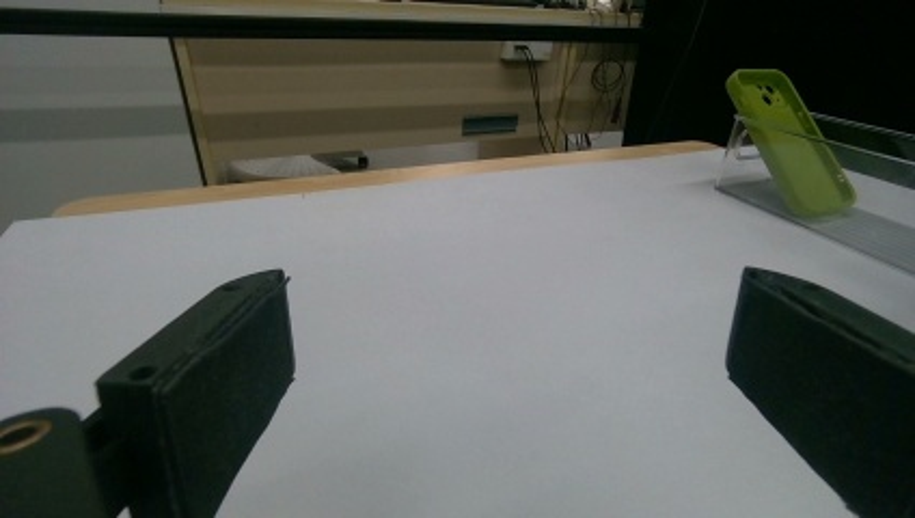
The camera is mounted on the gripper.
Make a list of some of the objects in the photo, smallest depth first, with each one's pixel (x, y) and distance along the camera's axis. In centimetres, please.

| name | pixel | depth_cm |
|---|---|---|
| clear acrylic stand | [879, 162] | 34.1 |
| green phone case | [808, 175] | 38.8 |
| white power outlet | [512, 50] | 149.9 |

